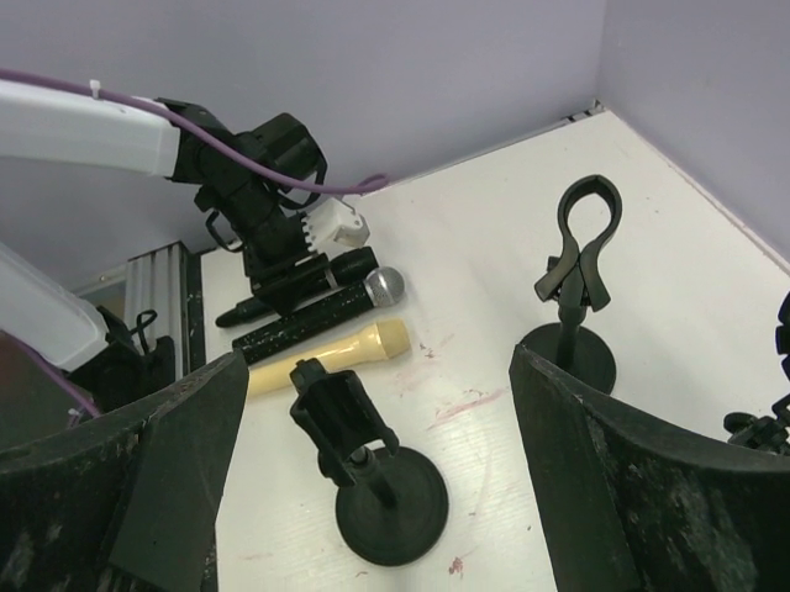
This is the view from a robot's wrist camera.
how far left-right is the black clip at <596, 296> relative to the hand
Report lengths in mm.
148 mm right.
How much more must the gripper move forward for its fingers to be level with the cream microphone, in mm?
245 mm.
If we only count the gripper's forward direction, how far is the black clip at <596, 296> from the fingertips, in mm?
140 mm.
